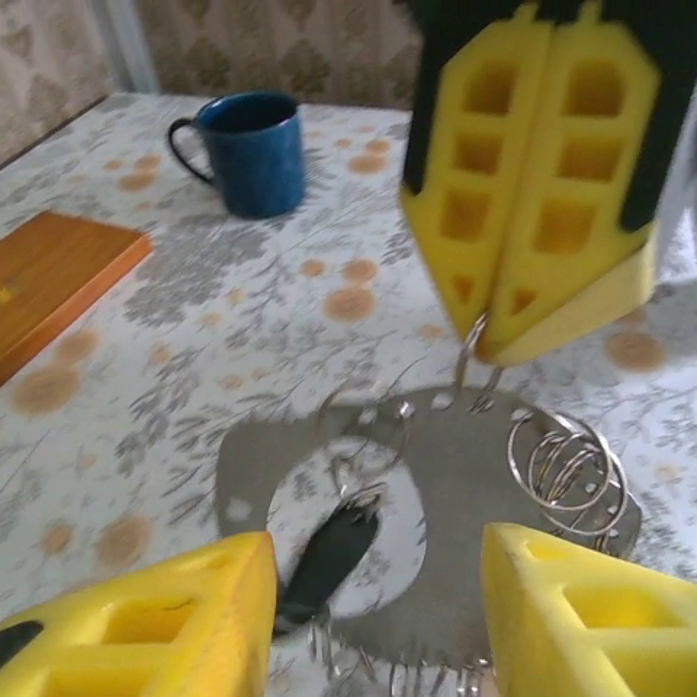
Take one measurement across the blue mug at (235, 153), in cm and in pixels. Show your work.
Actual size ≈ 11.0 cm
Endpoints: (229, 96), (243, 217)
Size in pixels = √((243 − 229)² + (217 − 96)²) = 122 px
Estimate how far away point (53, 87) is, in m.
0.69
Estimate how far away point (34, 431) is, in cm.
35.8
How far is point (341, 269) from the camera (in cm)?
46.1
